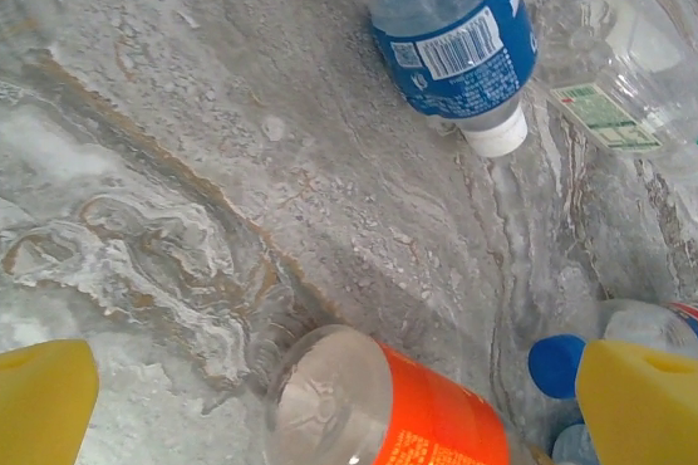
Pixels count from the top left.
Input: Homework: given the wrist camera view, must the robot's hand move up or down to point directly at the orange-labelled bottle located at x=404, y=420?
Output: Down.
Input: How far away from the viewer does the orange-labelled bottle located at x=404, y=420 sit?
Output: About 16.0 cm.
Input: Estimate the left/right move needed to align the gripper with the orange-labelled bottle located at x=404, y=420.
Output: 2.3 cm to the right.
